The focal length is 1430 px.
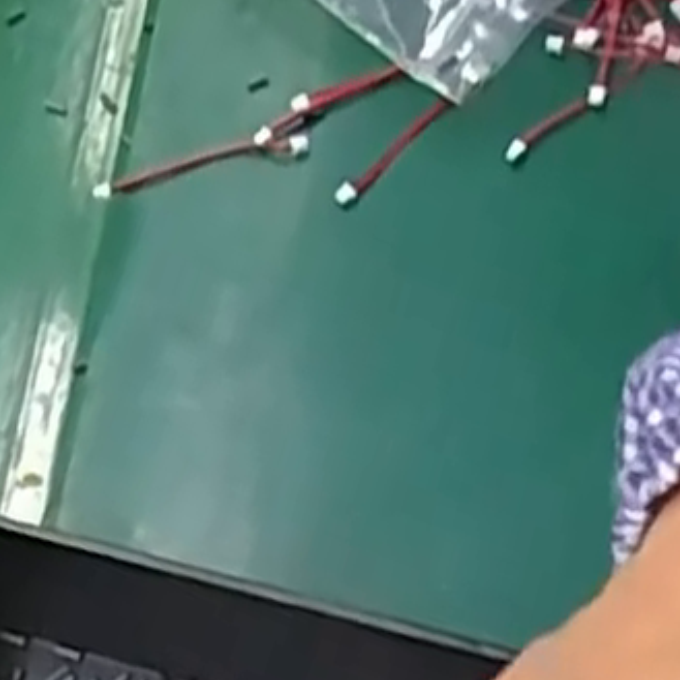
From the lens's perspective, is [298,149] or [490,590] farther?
[298,149]

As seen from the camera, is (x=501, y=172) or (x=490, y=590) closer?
(x=490, y=590)

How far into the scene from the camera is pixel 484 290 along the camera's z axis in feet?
1.199

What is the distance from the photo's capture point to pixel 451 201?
1.214 feet

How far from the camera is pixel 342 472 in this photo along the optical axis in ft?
1.126

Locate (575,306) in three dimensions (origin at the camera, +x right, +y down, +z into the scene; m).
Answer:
(0.061, -0.009, 0.366)

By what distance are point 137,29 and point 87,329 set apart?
97mm

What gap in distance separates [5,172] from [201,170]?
0.179 ft

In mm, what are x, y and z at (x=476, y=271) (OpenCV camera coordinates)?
(35, -18, 366)

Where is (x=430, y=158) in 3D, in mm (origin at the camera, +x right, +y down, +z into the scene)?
(24, -47, 369)

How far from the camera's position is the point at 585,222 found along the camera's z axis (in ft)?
1.216

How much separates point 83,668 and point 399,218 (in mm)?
136

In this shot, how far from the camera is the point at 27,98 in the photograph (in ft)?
1.298

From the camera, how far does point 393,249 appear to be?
366 millimetres

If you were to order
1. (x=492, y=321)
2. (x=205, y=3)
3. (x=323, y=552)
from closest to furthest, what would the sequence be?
(x=323, y=552) < (x=492, y=321) < (x=205, y=3)

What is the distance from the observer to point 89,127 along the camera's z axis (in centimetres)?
38.9

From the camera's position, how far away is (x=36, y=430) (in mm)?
347

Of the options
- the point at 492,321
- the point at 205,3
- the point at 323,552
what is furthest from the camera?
the point at 205,3

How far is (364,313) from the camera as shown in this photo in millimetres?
360

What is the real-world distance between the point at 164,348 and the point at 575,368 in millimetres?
104

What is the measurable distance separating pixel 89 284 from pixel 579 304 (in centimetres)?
12.5

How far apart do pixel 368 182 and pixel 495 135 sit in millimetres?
37
